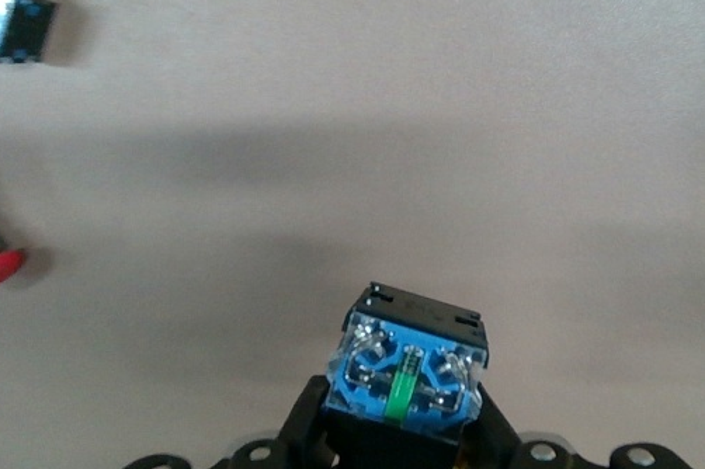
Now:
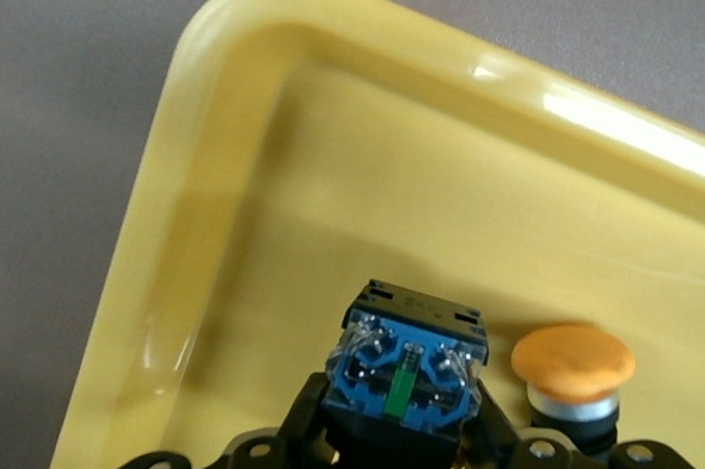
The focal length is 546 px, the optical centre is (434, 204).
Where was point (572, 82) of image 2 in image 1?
out of view
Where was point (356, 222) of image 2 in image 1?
out of view
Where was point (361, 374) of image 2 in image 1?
moved
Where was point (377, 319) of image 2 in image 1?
moved
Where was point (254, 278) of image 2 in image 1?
out of view
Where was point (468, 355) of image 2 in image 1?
moved
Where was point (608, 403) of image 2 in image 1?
out of view
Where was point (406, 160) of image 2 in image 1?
out of view
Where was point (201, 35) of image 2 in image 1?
out of view
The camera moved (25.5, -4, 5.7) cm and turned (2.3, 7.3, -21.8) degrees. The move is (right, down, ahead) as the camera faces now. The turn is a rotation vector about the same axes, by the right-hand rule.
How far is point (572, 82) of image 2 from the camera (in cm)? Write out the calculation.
Same point in image 1: out of view, so can't triangulate
Depth: about 14.9 cm
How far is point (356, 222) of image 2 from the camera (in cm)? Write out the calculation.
Same point in image 1: out of view, so can't triangulate
Depth: about 18.9 cm
